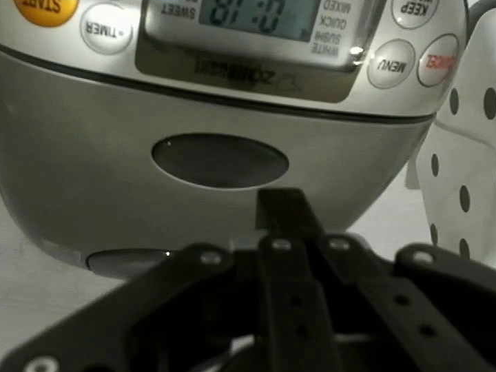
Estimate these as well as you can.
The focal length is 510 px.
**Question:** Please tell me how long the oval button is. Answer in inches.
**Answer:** 2.4 inches

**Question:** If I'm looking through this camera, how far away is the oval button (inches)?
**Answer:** 8.7 inches

